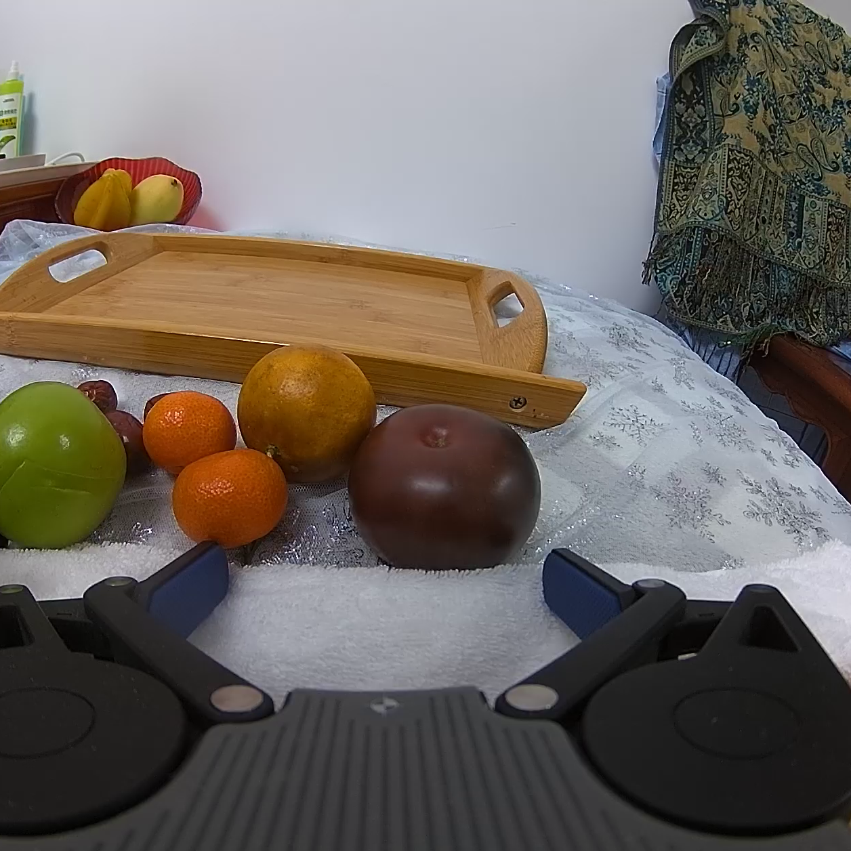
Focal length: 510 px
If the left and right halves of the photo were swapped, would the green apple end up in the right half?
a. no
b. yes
b. yes
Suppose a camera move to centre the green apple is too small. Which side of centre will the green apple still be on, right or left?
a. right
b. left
b. left
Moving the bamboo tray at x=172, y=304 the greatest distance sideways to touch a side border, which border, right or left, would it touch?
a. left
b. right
b. right
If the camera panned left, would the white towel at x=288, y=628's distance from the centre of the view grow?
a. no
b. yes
a. no
